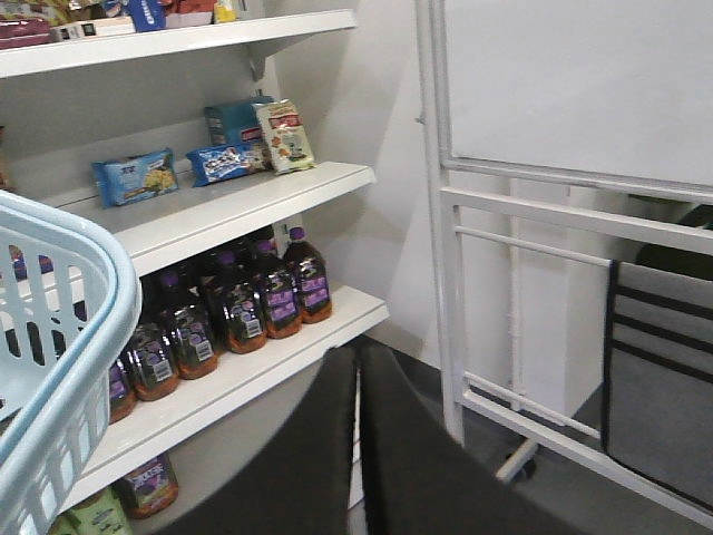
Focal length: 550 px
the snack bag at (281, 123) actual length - 14 cm
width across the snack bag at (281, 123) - 8 cm
